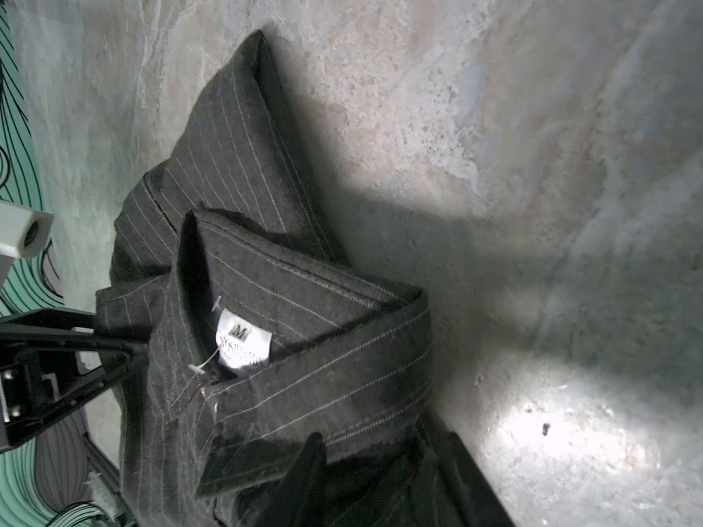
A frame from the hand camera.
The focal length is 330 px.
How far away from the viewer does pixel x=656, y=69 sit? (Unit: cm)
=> Somewhere near 8.4 cm.
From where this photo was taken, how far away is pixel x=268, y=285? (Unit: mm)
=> The camera is 151 mm from pixel x=268, y=285.
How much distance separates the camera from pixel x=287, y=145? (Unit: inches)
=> 6.7 in, roughly.
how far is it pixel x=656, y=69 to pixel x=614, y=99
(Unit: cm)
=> Approximately 1.1 cm.
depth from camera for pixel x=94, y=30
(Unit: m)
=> 0.342 m from the camera.
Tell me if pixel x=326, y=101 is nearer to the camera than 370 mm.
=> Yes.
